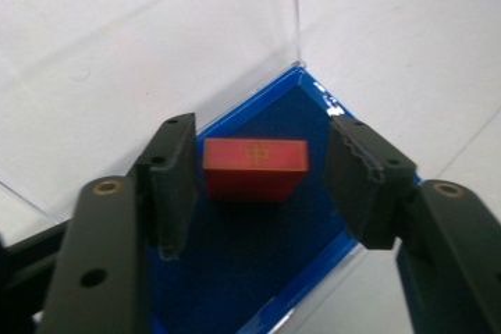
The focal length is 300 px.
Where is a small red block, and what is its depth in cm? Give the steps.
Pixel: (256, 167)
Opposite edges: (203, 168), (306, 172)
Size in the image = √((306 - 203)² + (172 - 168)²) = 103 px
Physical size ≈ 3.1 cm
Distance from the camera = focal length × physical size / size in the image = 300 × 3.1 / 103 = 9.0 cm
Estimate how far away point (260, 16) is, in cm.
19.0
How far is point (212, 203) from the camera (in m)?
0.131
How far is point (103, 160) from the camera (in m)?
0.151
